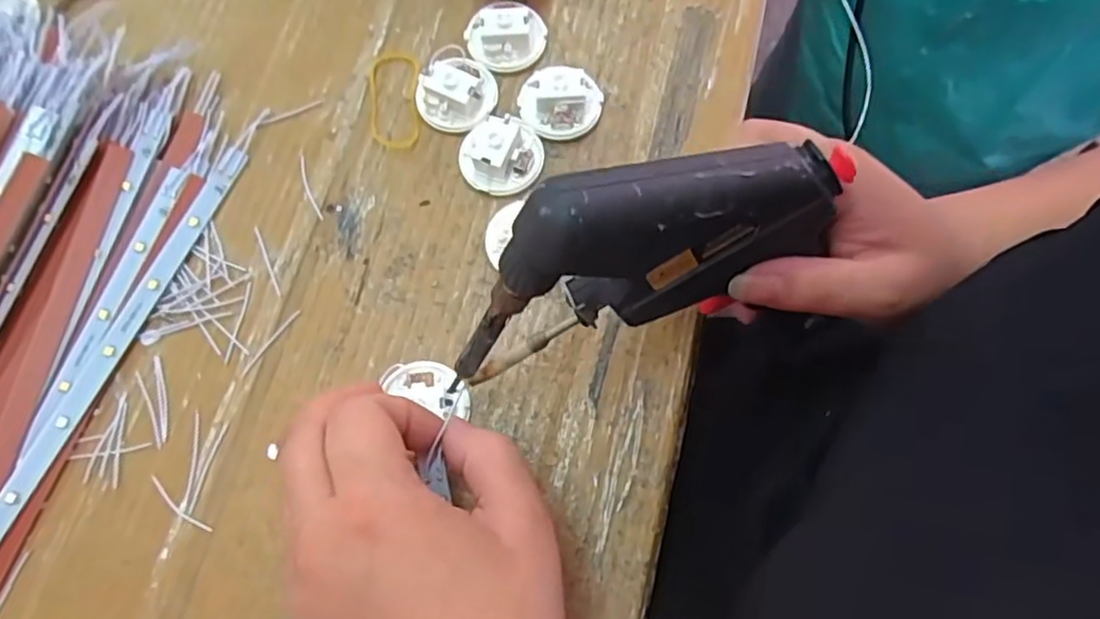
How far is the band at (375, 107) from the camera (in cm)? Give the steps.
Edge pixels: (393, 52), (395, 150)
Real size ≈ 4.7 cm
Size in the image = √((395 − 393)² + (150 − 52)²) = 98 px
Focal length ≈ 670 px
Depth = focal length × real size ÷ size in the image = 670 × 4.7 ÷ 98 = 32.1 cm
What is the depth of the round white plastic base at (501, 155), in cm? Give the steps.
Edge pixels: (458, 155), (544, 155)
Real size ≈ 4.0 cm
Size in the image = 544 − 458 = 86 px
Depth = focal length × real size ÷ size in the image = 670 × 4.0 ÷ 86 = 31.2 cm
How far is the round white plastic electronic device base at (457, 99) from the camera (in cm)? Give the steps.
Edge pixels: (415, 95), (498, 95)
Real size ≈ 3.9 cm
Size in the image = 498 − 415 = 83 px
Depth = focal length × real size ÷ size in the image = 670 × 3.9 ÷ 83 = 31.5 cm
